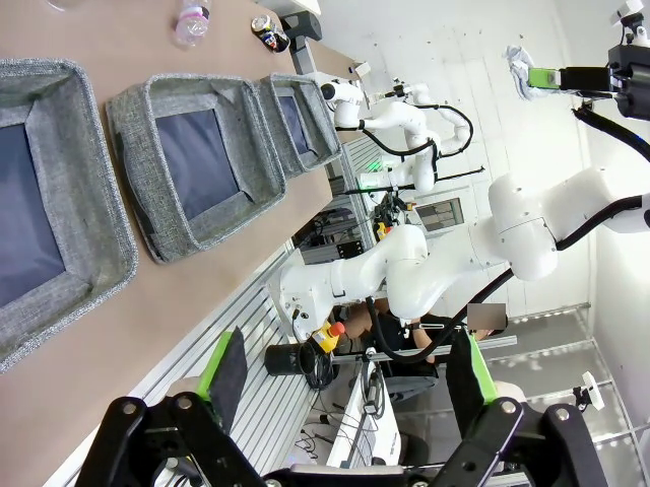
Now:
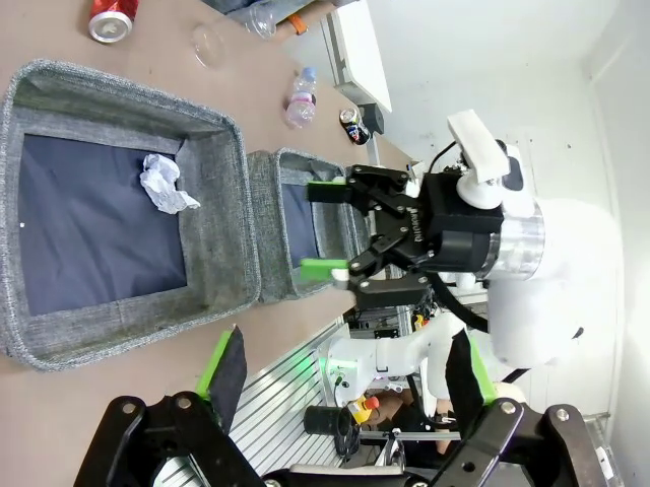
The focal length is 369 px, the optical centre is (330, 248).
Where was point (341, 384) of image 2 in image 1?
[300, 315]
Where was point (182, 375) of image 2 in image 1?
[86, 373]
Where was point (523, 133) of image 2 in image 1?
[472, 25]
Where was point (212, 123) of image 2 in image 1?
[50, 74]
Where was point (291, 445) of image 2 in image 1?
[258, 391]
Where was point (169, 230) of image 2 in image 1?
[32, 212]
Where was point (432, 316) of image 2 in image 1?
[395, 221]
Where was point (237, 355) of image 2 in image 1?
on the gripper
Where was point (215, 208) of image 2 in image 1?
[79, 171]
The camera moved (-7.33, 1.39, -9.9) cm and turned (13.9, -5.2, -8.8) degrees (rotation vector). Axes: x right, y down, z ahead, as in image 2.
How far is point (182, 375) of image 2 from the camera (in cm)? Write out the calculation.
Match in image 1: (86, 373)
Lens distortion: too large to triangulate
Depth ≈ 39.4 cm
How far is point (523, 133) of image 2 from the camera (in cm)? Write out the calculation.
Match in image 1: (472, 25)
Lens distortion: too large to triangulate
Depth ≈ 325.1 cm
